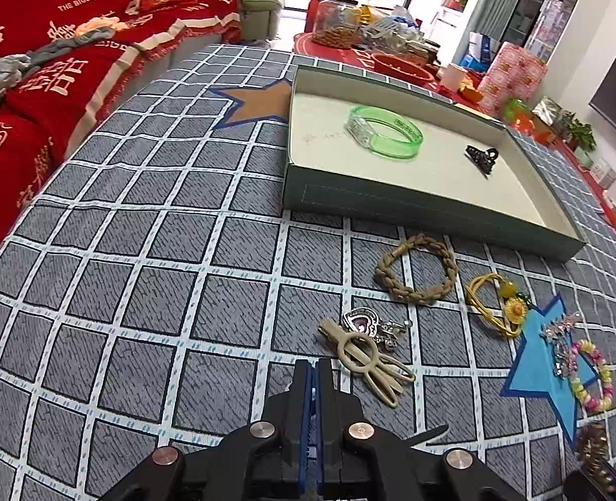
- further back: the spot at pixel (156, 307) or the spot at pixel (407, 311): spot at pixel (407, 311)
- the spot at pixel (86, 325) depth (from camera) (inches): 5.5
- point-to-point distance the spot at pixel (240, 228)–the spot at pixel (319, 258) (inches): 2.1
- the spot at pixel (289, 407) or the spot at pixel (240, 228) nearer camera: spot at pixel (289, 407)
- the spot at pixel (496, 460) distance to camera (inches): 5.0
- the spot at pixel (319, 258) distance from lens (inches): 7.6
